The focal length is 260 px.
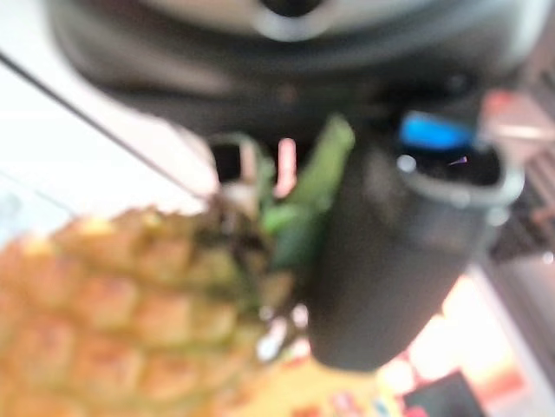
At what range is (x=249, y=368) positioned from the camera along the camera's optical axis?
67 mm

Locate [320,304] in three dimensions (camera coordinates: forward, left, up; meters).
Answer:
(0.063, -0.007, -0.021)

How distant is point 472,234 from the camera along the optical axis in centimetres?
4.1

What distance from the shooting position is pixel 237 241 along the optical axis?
69mm

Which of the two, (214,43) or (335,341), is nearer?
(214,43)

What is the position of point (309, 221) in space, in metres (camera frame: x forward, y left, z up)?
(0.066, -0.005, -0.001)

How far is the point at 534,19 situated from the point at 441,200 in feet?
0.111

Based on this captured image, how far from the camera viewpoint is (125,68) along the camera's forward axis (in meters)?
0.048

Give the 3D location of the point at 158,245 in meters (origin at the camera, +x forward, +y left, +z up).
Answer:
(0.062, 0.031, -0.006)

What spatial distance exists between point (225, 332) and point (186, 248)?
0.073 ft

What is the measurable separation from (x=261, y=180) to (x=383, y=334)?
5.0 centimetres

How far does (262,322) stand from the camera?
0.069 m

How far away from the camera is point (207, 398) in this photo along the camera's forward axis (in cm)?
6.3

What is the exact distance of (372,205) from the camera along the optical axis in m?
0.044

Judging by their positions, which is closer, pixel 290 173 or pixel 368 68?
pixel 368 68

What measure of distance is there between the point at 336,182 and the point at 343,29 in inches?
1.04

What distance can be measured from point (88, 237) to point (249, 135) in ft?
0.142

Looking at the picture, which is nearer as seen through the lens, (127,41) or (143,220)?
(127,41)

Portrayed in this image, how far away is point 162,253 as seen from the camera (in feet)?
0.202

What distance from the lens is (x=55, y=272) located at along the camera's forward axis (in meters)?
0.054
